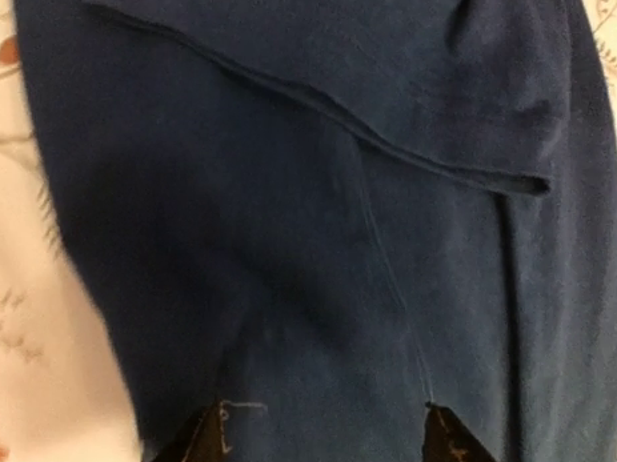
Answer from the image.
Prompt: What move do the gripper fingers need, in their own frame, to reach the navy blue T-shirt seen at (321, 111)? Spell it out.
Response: left: zero centimetres, then up: six centimetres, then forward: six centimetres

